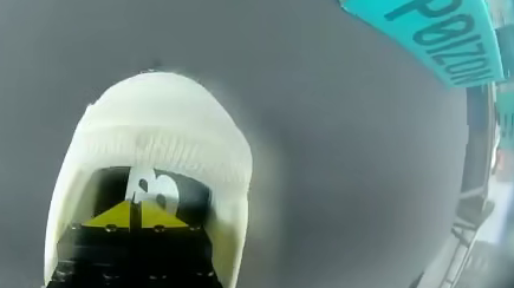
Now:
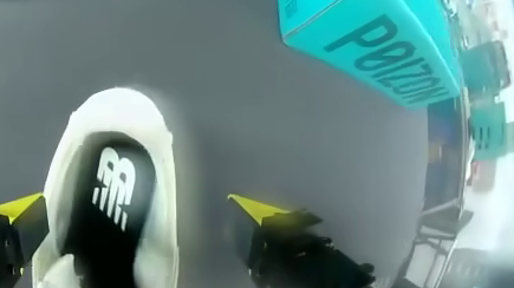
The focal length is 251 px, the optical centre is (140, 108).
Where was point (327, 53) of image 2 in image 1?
[387, 22]
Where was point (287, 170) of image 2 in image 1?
[350, 163]
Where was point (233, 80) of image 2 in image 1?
[292, 52]
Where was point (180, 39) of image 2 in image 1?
[224, 0]
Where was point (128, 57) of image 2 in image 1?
[159, 24]
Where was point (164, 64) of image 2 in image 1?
[208, 32]
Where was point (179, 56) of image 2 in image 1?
[225, 21]
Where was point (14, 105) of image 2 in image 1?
[15, 96]
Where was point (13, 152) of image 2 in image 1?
[18, 156]
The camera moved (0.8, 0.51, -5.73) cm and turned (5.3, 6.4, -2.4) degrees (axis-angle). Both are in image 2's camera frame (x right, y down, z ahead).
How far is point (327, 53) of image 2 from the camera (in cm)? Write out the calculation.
Match in image 1: (387, 22)
Lens distortion: too large to triangulate
Depth: about 24.2 cm
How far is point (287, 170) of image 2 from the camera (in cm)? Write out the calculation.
Match in image 1: (350, 163)
Lens distortion: too large to triangulate
Depth: about 23.7 cm
